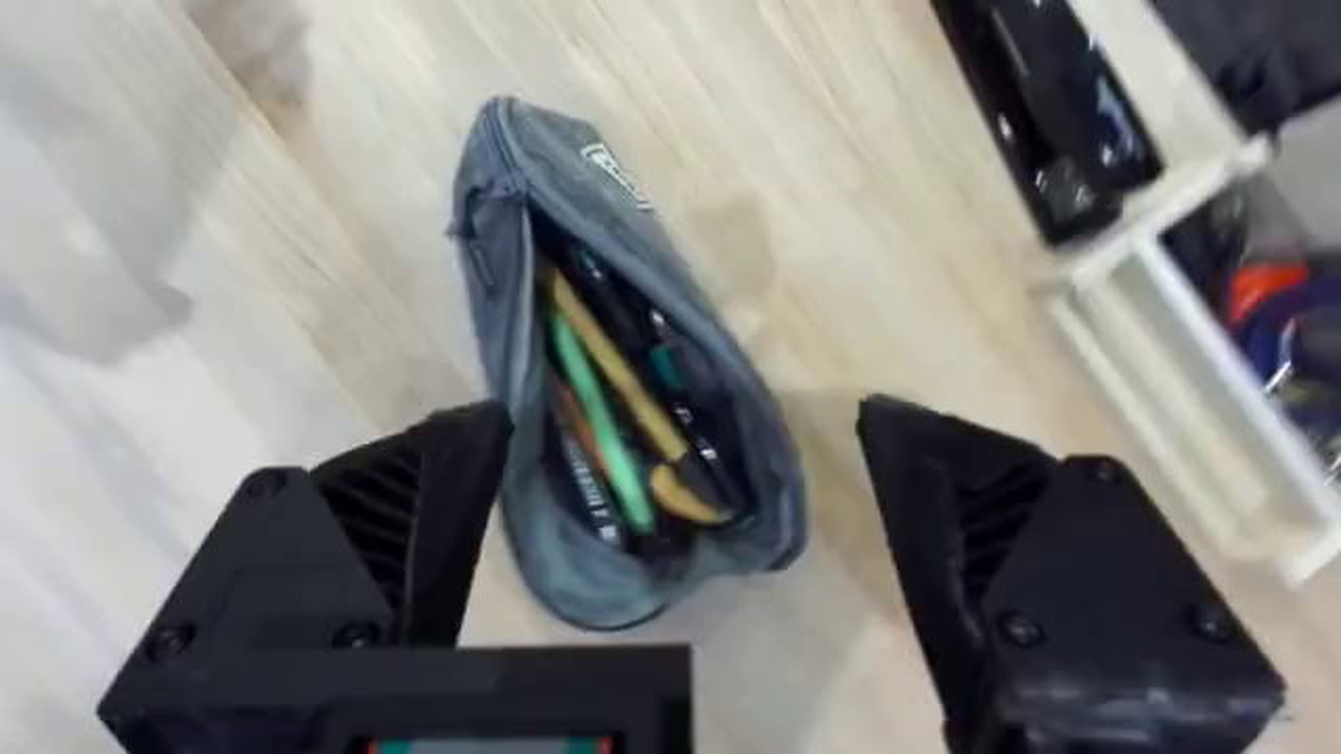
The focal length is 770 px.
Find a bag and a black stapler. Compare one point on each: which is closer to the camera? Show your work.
Bag: at (547, 187), depth ≈ 28.4 cm
Black stapler: at (1069, 132), depth ≈ 35.3 cm
Depths: 28.4 < 35.3
Answer: bag
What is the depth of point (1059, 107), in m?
0.352
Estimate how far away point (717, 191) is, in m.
0.384
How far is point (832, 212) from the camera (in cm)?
38.9
